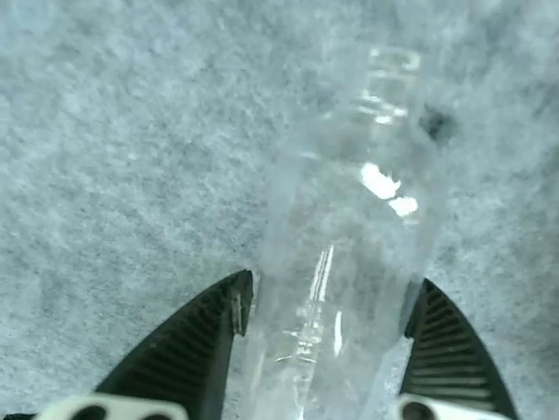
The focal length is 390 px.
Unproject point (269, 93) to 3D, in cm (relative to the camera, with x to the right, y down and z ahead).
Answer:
(-0.5, -3.2, 10.6)

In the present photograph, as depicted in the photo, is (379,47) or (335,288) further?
(335,288)

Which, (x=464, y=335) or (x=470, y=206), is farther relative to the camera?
(x=470, y=206)

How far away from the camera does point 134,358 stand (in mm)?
86

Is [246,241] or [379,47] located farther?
[246,241]

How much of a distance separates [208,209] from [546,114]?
0.097 metres

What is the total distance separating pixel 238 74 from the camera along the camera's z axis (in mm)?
105

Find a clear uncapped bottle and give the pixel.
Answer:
[349,254]

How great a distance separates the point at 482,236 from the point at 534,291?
29mm

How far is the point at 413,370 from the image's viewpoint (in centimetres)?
8.7

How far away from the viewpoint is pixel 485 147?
0.108m

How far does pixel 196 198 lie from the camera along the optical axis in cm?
12.1

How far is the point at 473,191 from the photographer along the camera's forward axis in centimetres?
11.4

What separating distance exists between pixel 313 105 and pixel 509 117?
0.170ft

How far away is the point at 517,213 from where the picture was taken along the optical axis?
0.116 meters

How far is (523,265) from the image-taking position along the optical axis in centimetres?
12.4

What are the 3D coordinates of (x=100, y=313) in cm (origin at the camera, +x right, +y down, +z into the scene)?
(-6.9, 3.7, 14.4)
